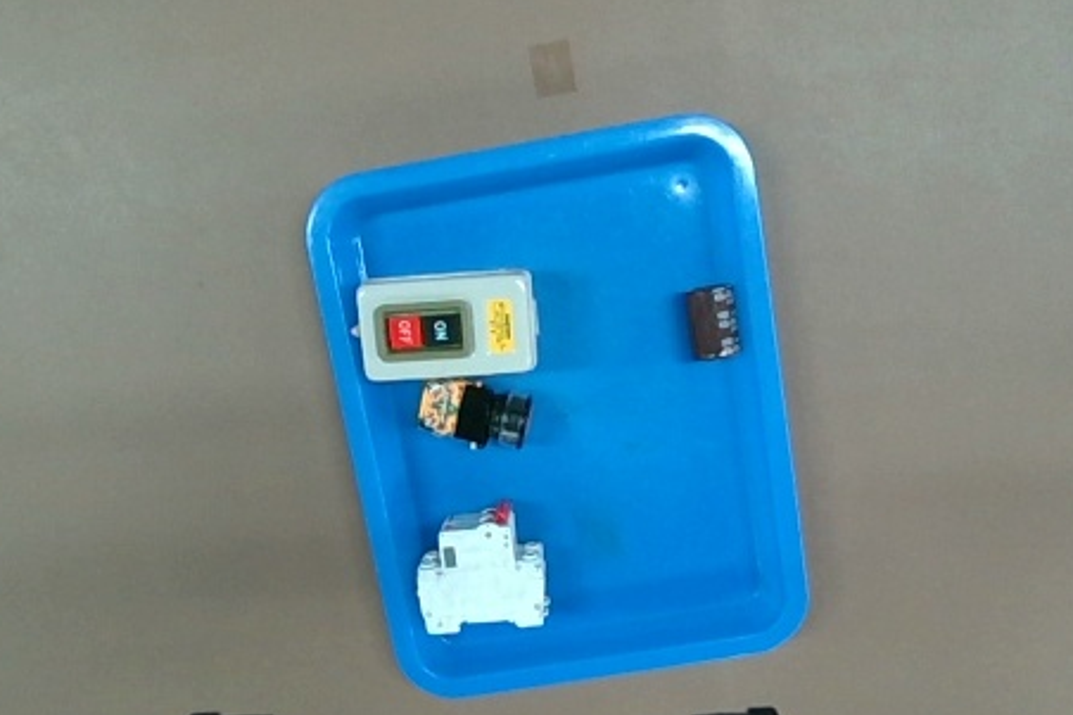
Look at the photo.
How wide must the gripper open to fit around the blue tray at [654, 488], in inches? Somewhere near 10.3 inches.
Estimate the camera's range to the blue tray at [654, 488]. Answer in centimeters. About 59.3 centimeters.
